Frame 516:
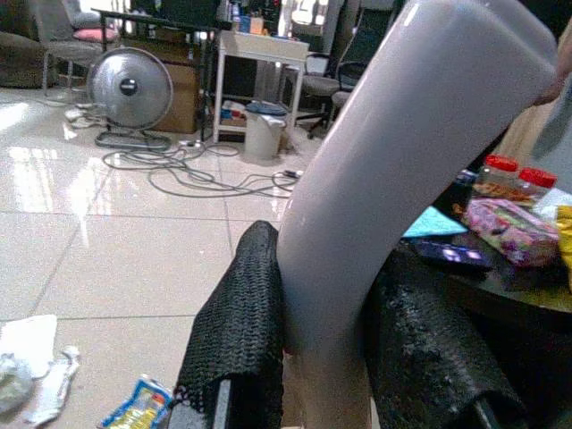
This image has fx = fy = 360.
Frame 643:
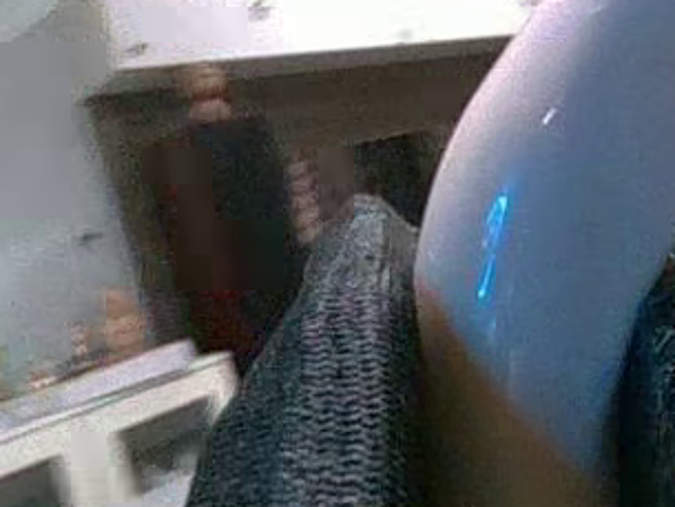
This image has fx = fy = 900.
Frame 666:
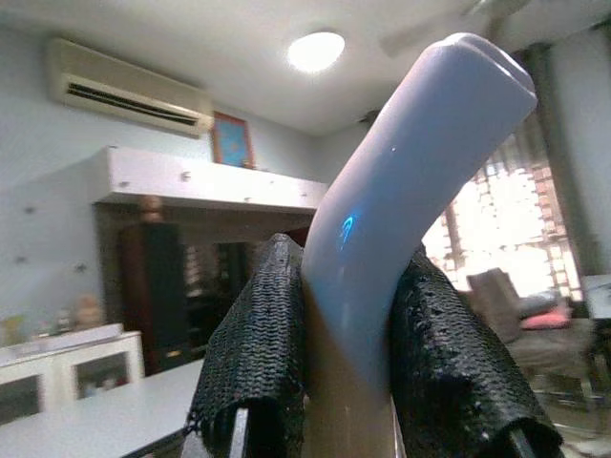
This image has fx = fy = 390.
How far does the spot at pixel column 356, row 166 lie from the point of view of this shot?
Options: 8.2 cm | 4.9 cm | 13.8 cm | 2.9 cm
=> 8.2 cm
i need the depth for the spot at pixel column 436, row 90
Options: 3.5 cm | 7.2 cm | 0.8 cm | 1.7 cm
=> 7.2 cm
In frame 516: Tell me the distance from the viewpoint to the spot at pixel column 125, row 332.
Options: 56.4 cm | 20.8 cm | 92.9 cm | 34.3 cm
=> 92.9 cm
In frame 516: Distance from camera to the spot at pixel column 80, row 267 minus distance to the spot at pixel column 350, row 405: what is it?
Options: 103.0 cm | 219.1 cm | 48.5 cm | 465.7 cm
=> 103.0 cm
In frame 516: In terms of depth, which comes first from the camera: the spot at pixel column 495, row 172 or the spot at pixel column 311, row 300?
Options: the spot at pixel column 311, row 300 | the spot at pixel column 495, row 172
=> the spot at pixel column 311, row 300
